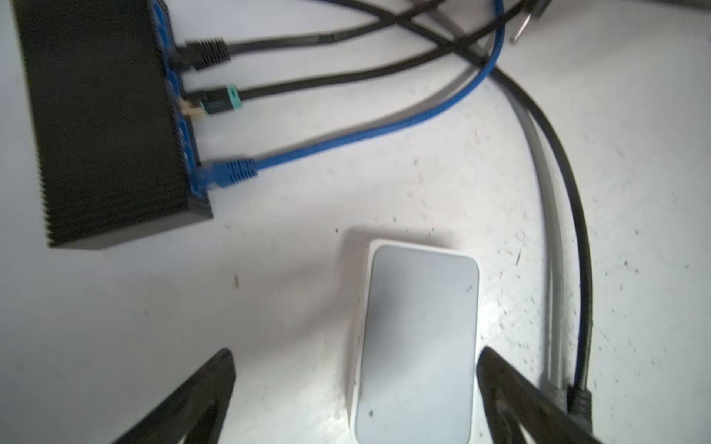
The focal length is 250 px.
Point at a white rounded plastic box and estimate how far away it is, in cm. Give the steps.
Location: (417, 337)
Opposite edges: (353, 340), (475, 347)
Apparent span = √((475 − 353)² + (347 − 340)²) = 122 px
Real span ≈ 7.1 cm
Distance from the camera = focal length × real span ÷ apparent span = 250 × 7.1 ÷ 122 = 14.5 cm
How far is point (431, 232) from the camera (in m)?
0.171
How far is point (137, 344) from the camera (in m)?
0.143
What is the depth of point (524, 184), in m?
0.184
